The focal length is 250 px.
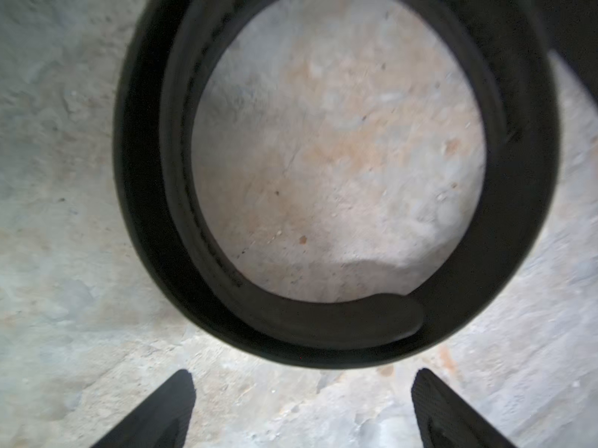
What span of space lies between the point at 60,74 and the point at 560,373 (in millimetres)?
317

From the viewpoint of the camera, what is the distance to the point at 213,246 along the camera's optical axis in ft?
0.36

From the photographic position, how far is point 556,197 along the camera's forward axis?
0.14 metres

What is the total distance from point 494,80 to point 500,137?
2.5cm

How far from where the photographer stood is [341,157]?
114 millimetres

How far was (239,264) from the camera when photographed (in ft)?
0.38

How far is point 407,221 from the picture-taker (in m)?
0.13

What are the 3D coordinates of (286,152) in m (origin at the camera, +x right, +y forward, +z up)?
(-0.006, 0.110, 0.029)

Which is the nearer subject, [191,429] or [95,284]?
[95,284]

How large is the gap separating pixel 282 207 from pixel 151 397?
78 millimetres

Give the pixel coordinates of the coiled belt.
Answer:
(142, 175)

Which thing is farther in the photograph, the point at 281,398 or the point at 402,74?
the point at 281,398

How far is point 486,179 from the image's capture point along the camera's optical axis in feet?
0.42

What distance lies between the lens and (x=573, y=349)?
0.542 ft

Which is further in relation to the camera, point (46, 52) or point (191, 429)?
point (191, 429)

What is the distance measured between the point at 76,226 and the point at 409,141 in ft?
0.48

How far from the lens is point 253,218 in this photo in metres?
0.11

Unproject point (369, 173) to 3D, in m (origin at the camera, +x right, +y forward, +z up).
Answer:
(0.033, 0.118, 0.022)
